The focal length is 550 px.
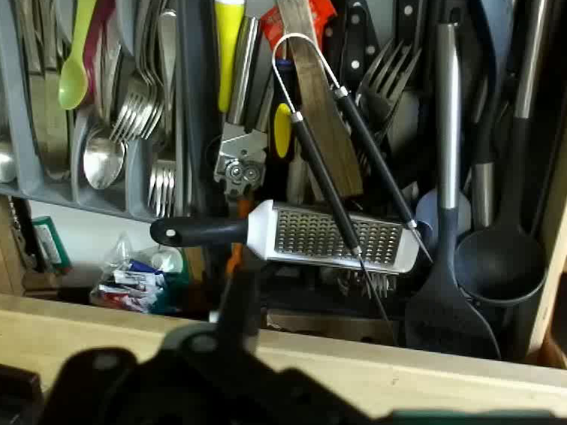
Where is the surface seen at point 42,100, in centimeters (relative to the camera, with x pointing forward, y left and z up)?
(59.5, 25.4, 11.7)

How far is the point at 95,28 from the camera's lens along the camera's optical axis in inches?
21.51

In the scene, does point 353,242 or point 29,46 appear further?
point 29,46

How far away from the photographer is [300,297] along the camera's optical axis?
605 millimetres

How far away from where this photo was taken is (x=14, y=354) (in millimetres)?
531

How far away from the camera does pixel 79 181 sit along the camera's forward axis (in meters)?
0.607

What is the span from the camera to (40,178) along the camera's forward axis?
2.081 ft

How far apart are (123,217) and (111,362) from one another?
1.729 feet

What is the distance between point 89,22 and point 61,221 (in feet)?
0.832

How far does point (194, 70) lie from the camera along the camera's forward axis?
1.719ft

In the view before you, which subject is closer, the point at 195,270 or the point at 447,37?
the point at 447,37

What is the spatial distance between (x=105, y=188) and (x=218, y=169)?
0.154m

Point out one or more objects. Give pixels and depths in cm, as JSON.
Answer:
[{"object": "grey cutlery tray", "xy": [67, 198], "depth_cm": 62.1}, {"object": "wooden utensil", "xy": [311, 80], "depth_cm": 49.2}, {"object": "grater", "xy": [300, 233], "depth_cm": 54.5}, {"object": "black ladle", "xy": [502, 264], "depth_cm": 51.3}, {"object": "black spatula", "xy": [451, 313], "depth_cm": 52.2}]

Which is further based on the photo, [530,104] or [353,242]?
[353,242]

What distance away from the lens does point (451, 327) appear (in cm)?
53.1

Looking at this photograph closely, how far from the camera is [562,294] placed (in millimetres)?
152

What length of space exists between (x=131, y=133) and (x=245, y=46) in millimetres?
155

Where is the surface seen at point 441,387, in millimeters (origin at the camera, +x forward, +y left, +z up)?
(450, -132, -145)
